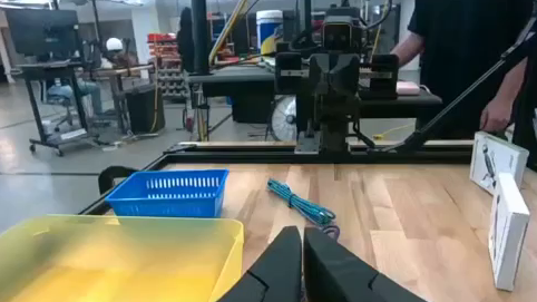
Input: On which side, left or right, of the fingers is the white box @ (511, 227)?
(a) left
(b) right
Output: b
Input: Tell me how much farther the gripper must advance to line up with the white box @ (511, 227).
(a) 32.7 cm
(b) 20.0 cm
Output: b
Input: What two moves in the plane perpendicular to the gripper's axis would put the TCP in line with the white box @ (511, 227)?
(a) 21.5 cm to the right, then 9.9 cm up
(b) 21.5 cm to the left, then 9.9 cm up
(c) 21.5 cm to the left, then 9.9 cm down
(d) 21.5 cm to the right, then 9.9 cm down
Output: d
